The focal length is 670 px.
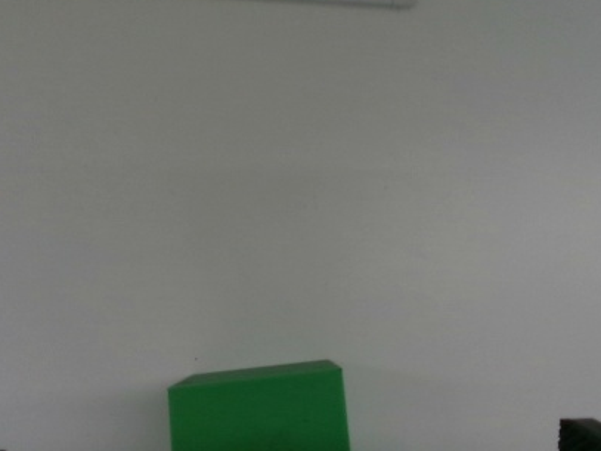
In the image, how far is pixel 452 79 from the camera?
0.246 meters

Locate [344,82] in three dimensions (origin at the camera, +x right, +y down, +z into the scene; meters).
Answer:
(0.016, -0.053, 0.247)

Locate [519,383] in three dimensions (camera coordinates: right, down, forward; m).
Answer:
(0.078, 0.056, 0.235)

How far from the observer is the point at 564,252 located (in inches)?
9.41

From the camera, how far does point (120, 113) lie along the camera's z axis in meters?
0.247

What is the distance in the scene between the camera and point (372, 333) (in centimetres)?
23.8

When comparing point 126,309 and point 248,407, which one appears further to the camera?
point 126,309

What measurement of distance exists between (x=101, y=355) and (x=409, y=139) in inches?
5.31

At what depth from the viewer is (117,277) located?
0.795 feet

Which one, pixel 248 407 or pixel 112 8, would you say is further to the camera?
pixel 112 8

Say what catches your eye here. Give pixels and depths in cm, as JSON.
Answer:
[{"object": "green cube", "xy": [260, 426], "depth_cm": 20.0}]

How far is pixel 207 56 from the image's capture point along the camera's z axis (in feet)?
0.814

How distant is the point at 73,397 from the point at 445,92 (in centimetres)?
17.3

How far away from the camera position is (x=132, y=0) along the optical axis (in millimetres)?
250

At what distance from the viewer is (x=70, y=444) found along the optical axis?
239 millimetres

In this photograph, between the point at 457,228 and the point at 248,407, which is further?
the point at 457,228

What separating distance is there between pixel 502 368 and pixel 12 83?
0.205 metres

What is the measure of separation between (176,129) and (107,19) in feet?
0.158
